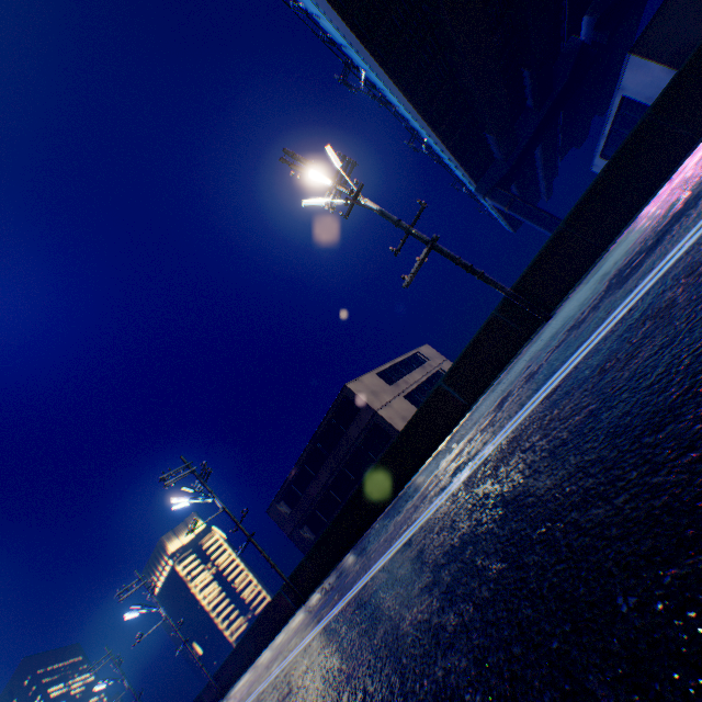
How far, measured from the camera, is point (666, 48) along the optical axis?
1513cm

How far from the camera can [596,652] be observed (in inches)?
30.9

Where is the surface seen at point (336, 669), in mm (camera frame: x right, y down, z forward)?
(-113, 2426, 2672)

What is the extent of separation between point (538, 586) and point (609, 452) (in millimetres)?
595

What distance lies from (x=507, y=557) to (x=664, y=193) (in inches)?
338

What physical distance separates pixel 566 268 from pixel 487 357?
126 inches

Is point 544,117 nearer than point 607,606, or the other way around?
point 607,606

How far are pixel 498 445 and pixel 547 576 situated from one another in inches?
92.6

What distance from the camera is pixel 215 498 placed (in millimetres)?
18344

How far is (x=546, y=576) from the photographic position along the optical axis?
116 centimetres

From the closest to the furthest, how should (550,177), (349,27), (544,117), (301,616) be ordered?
(301,616) → (349,27) → (544,117) → (550,177)

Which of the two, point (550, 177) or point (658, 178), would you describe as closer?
point (658, 178)

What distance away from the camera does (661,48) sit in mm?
15203

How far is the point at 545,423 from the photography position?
2477 mm

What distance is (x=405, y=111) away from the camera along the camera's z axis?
24.8 m

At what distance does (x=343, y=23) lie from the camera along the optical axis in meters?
15.3

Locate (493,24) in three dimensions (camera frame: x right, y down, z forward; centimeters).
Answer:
(971, -2231, 2400)

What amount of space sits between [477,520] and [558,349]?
2.99 m

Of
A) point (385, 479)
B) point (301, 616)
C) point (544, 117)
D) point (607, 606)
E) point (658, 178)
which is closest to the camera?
point (607, 606)

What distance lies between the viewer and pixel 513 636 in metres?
1.08

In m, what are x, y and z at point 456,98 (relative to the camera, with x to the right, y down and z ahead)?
(7.91, -18.90, 26.23)

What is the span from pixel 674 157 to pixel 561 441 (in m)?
10.1

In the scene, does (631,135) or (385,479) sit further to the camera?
(385,479)
